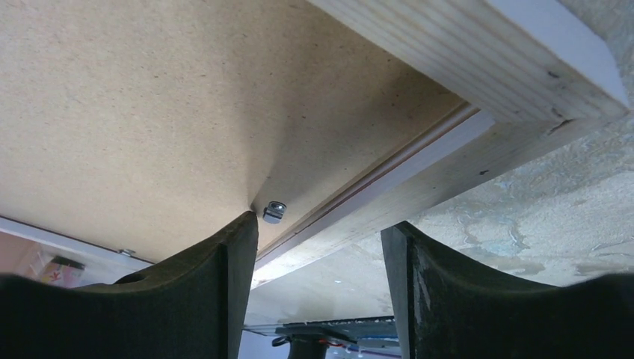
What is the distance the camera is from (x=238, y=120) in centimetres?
9.4

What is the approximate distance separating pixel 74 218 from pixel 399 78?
249mm

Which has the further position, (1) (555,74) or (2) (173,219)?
(2) (173,219)

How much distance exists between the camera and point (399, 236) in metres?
0.114

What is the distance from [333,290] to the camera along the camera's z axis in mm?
291

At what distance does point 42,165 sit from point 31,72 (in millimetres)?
82

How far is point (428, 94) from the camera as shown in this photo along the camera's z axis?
0.073 metres

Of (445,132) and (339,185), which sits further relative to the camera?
(339,185)

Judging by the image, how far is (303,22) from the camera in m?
0.064

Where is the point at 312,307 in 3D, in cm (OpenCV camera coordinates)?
(-1.2, 14.6, 38.6)

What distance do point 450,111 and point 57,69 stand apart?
10.8 centimetres

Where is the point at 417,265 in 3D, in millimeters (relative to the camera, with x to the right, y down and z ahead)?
(27, 23, 91)

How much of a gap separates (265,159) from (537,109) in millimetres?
78

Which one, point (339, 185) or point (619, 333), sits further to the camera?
point (339, 185)

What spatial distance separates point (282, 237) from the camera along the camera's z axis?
0.165 m

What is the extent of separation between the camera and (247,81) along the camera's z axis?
0.080 metres

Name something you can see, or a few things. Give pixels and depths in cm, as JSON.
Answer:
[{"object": "metal clip", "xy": [274, 212], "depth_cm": 14.1}, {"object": "backing", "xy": [134, 97], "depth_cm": 9.6}]

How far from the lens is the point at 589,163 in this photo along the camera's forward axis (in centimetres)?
9.5
